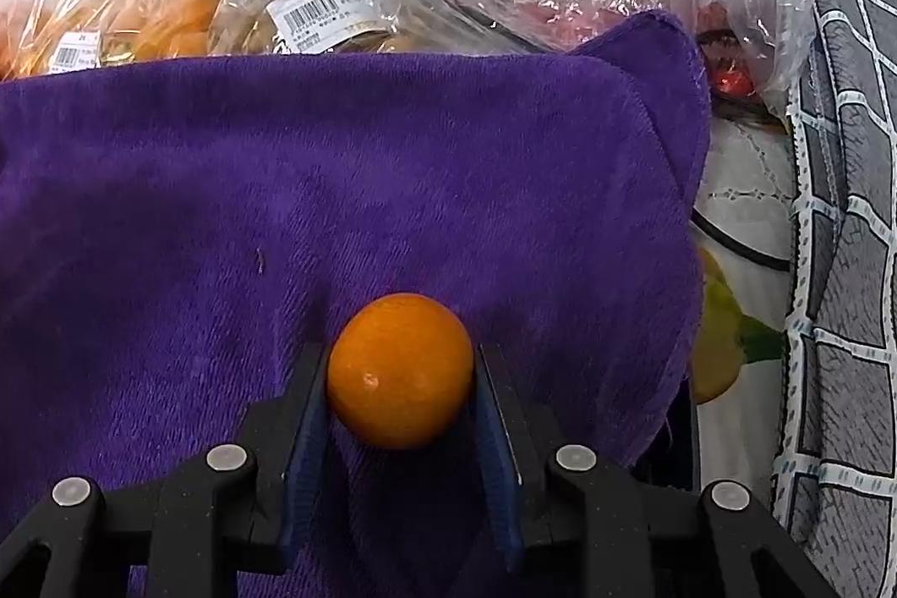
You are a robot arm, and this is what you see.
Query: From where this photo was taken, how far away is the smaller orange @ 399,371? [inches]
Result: About 4.1 in
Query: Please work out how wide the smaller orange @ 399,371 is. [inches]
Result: About 1.3 in
